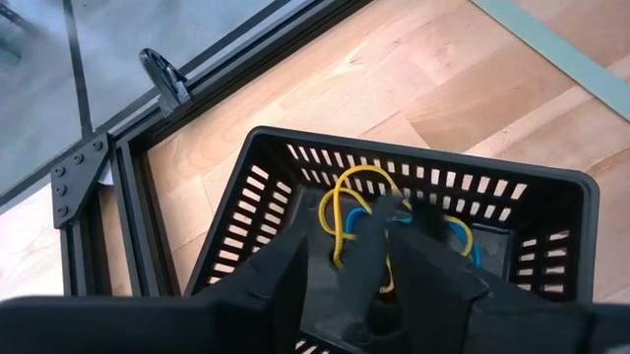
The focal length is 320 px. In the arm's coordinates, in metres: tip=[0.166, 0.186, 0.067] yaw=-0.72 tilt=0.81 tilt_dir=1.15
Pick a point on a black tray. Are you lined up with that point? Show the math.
Black tray: at (551, 206)
Where the gripper would land, going straight down: (370, 261)
Error right in the picture ≈ 0.078 m
Error up in the picture ≈ 0.015 m
Picture right, in the arm's axes = (cos(yaw), sin(yaw)) = (cos(-0.72), sin(-0.72)) = (0.752, -0.659)
Picture up, in the arm's axes = (-sin(yaw), cos(yaw)) = (0.659, 0.752)
Move = error right × picture right + error up × picture up = 0.078 × (0.752, -0.659) + 0.015 × (0.659, 0.752) = (0.069, -0.040) m
Target = tip + move = (0.166, 0.186) + (0.069, -0.040) = (0.235, 0.146) m
Distance to move = √(0.069² + (-0.040)²) = 0.080 m
Lined up (within 0.02 m)? 0.080 ≥ 0.02, so no
